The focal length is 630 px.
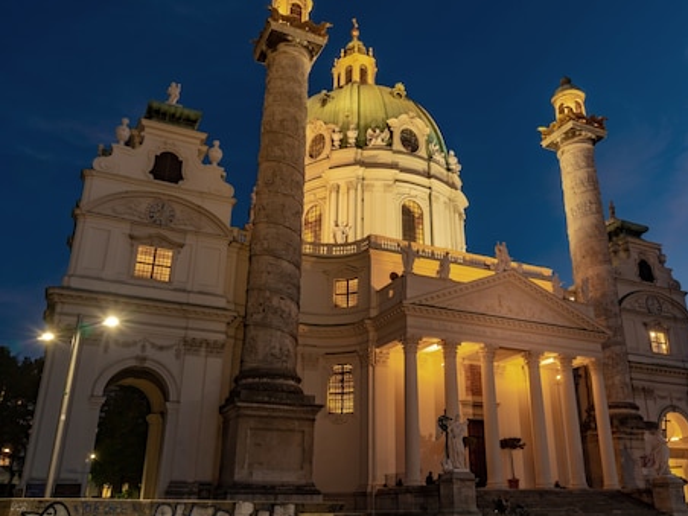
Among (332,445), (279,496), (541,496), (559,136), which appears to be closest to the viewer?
(279,496)

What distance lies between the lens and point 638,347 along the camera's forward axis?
3921 cm

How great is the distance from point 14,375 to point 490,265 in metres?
32.4

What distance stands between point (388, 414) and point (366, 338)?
395 cm

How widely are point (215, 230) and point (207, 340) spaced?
5.23 m

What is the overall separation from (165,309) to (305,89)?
1131 centimetres

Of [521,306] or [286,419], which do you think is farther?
[521,306]

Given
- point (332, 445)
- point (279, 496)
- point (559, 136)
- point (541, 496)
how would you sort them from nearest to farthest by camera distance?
1. point (279, 496)
2. point (541, 496)
3. point (332, 445)
4. point (559, 136)

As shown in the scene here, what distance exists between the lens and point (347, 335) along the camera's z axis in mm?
32586

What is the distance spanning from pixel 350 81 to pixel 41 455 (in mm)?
39660

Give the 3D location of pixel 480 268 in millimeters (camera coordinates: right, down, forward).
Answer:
(7998, 618, 36320)

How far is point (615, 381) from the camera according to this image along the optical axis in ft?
105

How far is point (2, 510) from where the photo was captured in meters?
11.3

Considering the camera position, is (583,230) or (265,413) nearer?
(265,413)

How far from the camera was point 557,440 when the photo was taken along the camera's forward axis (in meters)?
32.8

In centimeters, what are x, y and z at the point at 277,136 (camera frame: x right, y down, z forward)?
(-258, -479, 2462)

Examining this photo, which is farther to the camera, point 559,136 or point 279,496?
point 559,136

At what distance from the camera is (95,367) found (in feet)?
86.2

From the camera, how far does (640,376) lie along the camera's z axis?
38.2 meters

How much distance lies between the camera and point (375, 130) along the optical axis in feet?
151

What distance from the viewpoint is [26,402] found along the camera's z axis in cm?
4368

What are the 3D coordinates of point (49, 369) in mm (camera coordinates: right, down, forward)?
(-11439, 4311, 25175)

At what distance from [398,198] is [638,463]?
22.2 m
